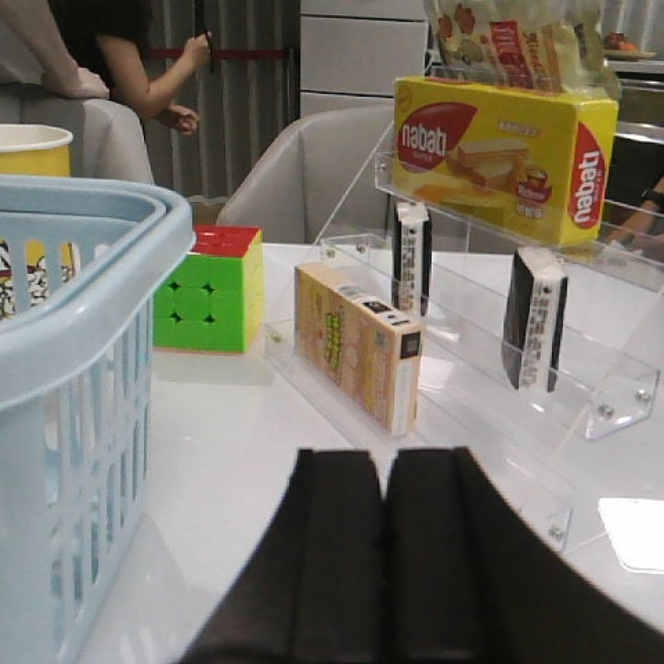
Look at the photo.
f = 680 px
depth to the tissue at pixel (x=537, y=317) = 39.3 centimeters
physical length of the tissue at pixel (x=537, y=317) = 8.2 centimeters
